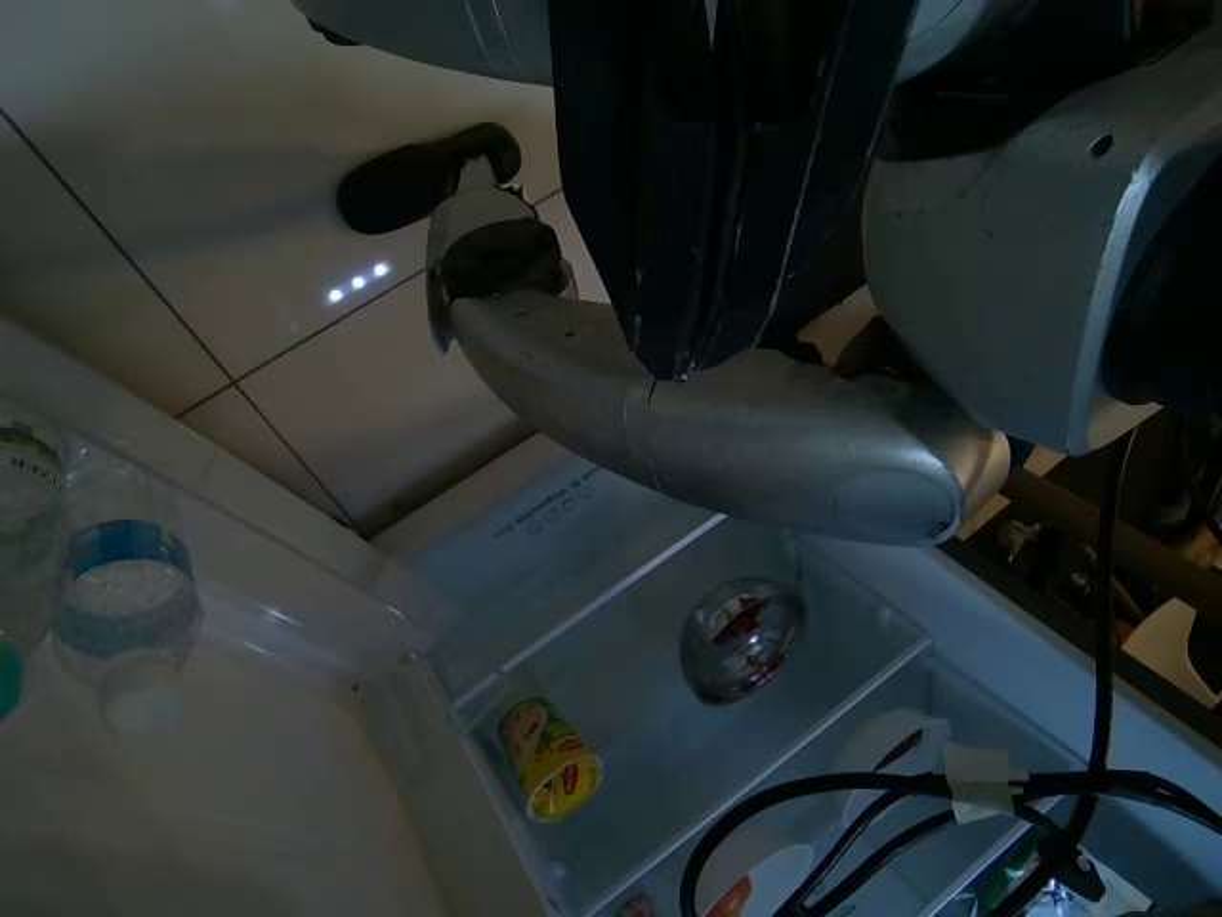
1. Before I pick it up, is the yellow container wider than 3.4 centimeters? True or false?
True
2. Actual length of the yellow container, please. Tell me briefly.
About 11.2 centimeters.
